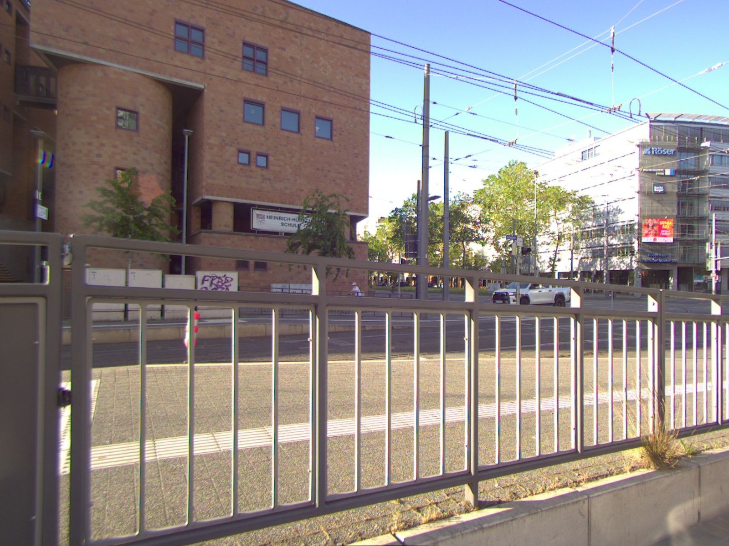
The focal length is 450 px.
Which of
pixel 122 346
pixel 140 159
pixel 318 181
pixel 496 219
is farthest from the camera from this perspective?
pixel 496 219

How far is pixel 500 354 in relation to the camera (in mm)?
8140

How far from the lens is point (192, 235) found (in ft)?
98.3

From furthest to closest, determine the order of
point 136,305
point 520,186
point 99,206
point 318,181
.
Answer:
point 520,186 > point 318,181 > point 99,206 > point 136,305

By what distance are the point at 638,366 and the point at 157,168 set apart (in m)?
28.3

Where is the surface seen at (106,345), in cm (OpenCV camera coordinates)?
(-516, 140, 924)

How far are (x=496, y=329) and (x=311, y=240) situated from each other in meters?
15.5

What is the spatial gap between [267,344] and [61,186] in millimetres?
22890

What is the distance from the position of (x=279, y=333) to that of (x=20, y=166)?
34506 mm

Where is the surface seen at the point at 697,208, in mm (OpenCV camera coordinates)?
(49745, -9221, 64676)

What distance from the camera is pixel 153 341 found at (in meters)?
9.84

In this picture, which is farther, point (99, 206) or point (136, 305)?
point (99, 206)

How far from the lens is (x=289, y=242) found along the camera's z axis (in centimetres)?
2618

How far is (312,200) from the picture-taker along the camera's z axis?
26.3 m

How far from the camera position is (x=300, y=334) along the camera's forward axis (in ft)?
37.5

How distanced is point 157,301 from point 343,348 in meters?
6.89

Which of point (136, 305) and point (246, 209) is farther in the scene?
point (246, 209)

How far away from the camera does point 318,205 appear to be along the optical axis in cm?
2764

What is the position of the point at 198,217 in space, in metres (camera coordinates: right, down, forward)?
(-13.34, -4.31, 36.96)

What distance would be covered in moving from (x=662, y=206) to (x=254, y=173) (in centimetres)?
6025

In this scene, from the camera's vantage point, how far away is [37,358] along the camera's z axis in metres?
7.70

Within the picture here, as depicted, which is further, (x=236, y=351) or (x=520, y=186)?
(x=520, y=186)

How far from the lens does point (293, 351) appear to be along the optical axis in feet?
28.0
